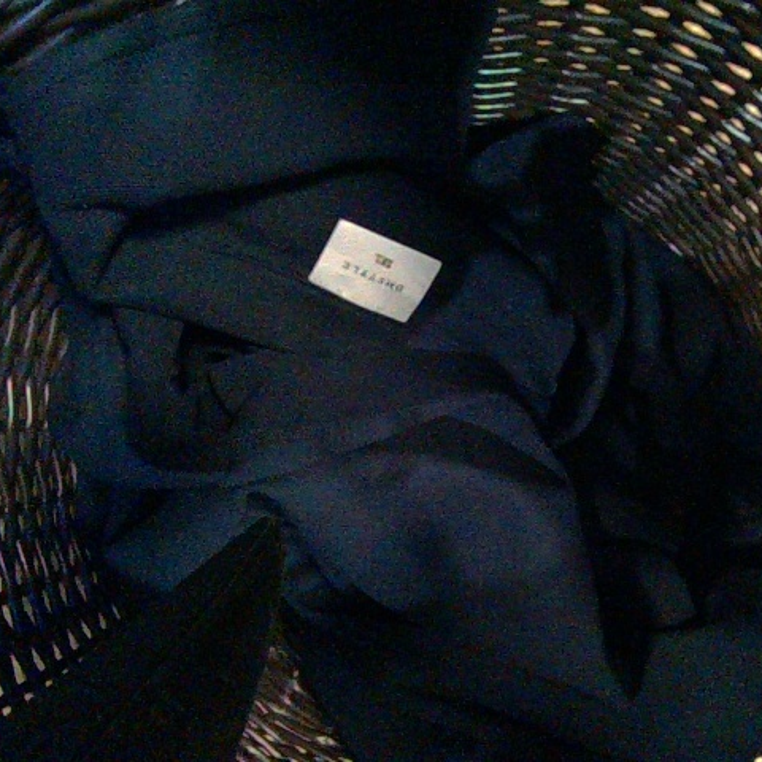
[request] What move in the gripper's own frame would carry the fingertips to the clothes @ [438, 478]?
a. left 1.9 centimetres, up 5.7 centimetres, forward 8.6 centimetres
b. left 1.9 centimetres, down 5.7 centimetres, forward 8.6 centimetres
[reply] b.
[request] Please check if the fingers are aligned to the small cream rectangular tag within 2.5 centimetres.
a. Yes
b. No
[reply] b.
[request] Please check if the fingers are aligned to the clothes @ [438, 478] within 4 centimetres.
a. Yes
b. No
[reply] b.
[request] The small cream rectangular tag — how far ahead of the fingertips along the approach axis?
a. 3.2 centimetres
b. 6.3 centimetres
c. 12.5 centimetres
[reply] c.
